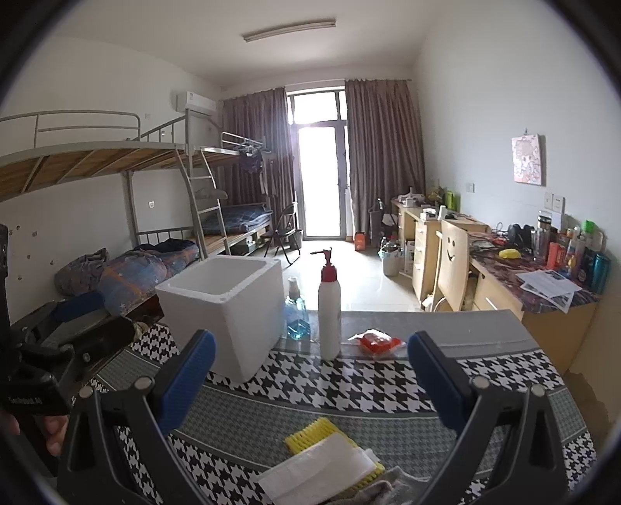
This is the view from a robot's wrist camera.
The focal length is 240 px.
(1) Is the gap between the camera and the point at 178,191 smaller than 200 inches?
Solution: Yes
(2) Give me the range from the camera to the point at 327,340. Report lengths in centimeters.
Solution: Around 38.5 centimeters
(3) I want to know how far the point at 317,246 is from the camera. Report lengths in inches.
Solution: Around 145.3 inches
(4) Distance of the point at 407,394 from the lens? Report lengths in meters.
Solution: Around 0.301 meters
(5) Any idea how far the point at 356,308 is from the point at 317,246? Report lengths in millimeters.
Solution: Around 1860 millimeters
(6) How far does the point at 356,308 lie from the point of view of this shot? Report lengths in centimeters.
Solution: Around 197.1 centimeters
